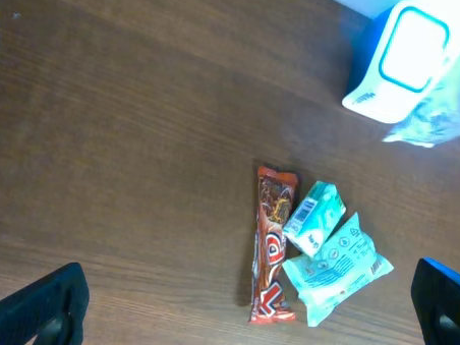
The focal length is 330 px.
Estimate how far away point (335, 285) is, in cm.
37.0
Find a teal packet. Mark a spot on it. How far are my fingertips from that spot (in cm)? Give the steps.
Where the fingertips would meet: at (249, 279), depth ≈ 9.5 cm
Teal packet: at (327, 277), depth ≈ 37.3 cm
Forward = object depth − fingertip depth = 37.3 − 9.5 = 27.8 cm
Right of the fingertips ≈ 8.5 cm
Down from the fingertips ≈ 9.6 cm
Total distance = √(forward² + right² + down²) = √(27.8² + 8.5² + 9.6²) = 30.6 cm
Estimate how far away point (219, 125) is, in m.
0.391
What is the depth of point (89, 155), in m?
0.346
